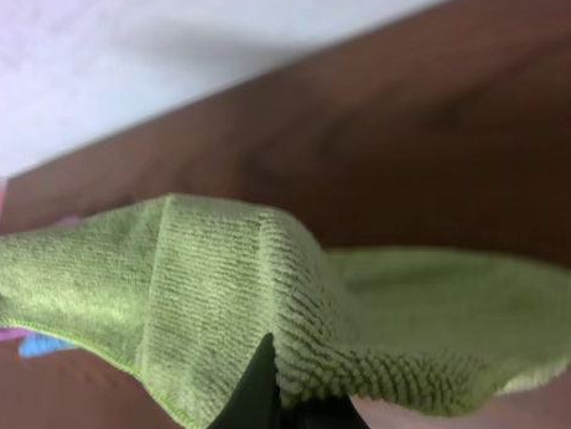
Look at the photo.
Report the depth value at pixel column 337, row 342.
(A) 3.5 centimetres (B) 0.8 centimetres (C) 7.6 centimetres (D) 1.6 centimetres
(C)
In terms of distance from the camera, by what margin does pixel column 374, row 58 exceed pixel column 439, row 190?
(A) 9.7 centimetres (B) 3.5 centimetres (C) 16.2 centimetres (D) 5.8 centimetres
(D)
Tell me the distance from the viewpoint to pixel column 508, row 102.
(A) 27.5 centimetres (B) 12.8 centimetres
(A)
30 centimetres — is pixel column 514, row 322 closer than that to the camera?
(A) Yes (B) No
(A)
